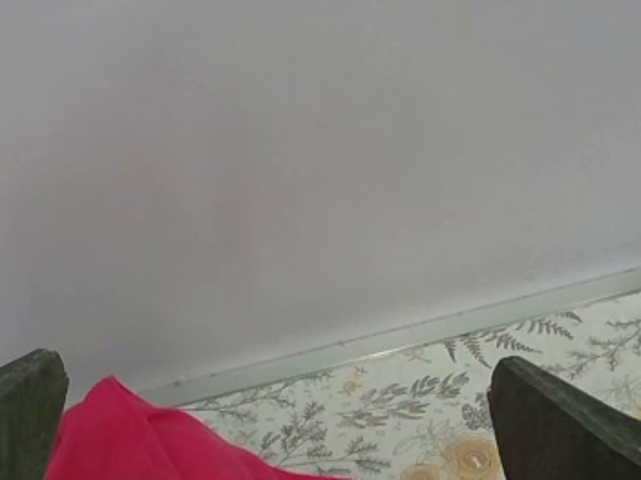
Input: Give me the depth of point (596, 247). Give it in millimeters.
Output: 609 millimeters
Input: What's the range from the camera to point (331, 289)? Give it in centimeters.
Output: 56.8 centimeters
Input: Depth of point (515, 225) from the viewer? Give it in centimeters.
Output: 56.7 centimeters
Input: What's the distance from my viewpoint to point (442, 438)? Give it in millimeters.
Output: 522 millimeters
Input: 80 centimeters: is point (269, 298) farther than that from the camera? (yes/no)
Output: No
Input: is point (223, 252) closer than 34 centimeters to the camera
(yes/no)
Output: No
